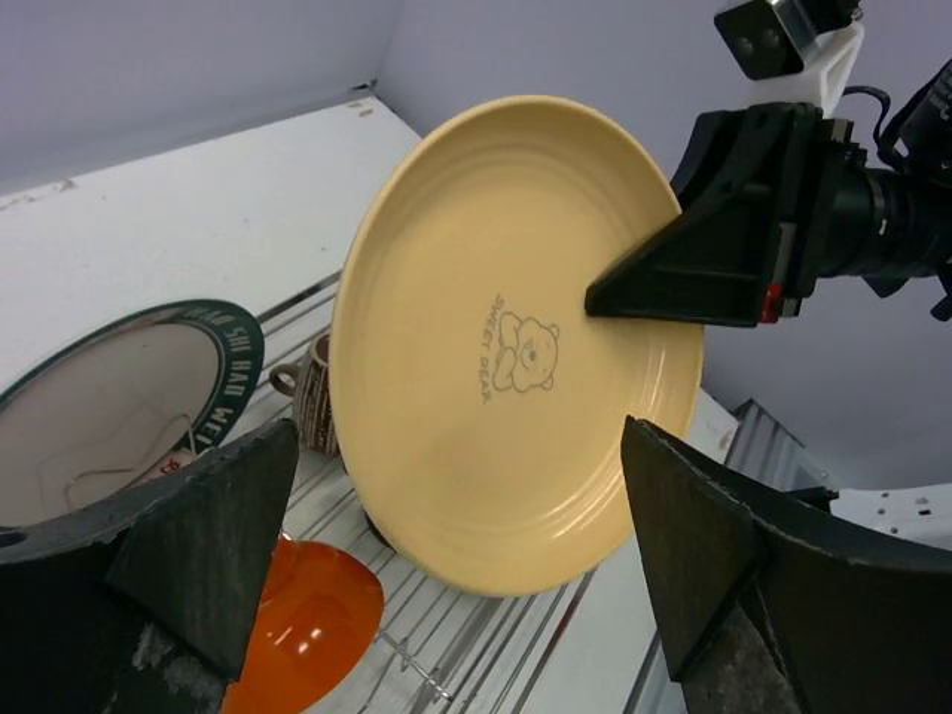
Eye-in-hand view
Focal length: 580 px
Q1. What depth direction, closer to the camera or farther from it, takes the yellow plate at column 484, row 397 to the dish rack at column 451, row 650?
A1. farther

Q2. To put the yellow plate at column 484, row 397 at the dish rack at column 451, row 650, which way in the frame must it move? Answer with up or down.
A2. down

Q3. Would the fingers be to the left of the dish rack at column 451, row 650 in this picture? Reply YES or NO.
A3. NO

